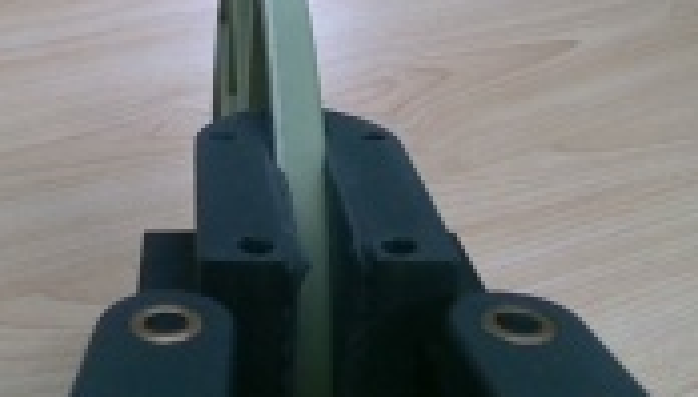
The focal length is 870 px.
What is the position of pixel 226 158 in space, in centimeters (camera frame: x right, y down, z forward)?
(-1.4, -0.5, 9.8)

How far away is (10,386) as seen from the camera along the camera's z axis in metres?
0.23

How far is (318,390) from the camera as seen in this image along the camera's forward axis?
0.291ft

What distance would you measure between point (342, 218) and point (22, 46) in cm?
25.9

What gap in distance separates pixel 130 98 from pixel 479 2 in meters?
0.18

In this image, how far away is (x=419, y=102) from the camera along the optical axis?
1.137 feet

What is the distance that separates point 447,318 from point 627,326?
0.779 ft

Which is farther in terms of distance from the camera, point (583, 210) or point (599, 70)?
point (599, 70)

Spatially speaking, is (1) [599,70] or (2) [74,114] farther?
(1) [599,70]

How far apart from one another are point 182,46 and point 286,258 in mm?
268

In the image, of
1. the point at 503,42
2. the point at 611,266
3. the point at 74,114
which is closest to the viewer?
the point at 74,114

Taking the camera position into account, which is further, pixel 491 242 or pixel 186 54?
pixel 186 54

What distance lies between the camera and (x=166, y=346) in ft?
0.23

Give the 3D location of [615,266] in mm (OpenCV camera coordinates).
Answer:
(88, 22, 316)

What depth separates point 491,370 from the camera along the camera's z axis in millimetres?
70

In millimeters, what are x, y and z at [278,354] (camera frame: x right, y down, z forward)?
(-7, 14, 81)

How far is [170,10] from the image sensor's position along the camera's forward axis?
0.34 m

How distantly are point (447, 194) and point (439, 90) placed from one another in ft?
0.18

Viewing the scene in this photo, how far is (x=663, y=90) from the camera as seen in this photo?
392 millimetres

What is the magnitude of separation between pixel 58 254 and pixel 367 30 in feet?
0.57

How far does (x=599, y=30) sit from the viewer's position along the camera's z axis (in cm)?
41.1

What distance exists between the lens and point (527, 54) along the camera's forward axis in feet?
1.26

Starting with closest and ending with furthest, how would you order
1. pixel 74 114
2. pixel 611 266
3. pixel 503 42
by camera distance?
pixel 74 114
pixel 611 266
pixel 503 42
